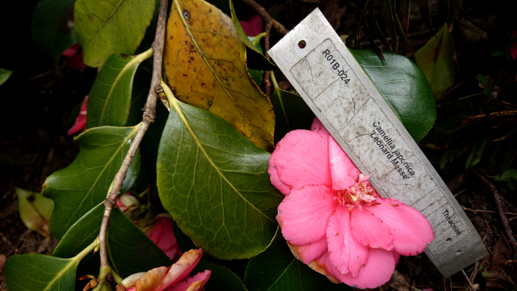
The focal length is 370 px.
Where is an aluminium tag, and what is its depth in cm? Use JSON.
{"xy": [375, 137], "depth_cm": 18.3}
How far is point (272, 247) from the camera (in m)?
0.18
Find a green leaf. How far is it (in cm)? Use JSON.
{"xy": [215, 184], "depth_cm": 18.3}
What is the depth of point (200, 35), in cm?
18.8
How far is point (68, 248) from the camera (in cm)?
17.8
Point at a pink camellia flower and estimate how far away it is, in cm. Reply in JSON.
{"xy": [340, 212], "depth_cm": 18.0}
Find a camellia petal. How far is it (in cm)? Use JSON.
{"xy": [344, 244], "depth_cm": 17.1}
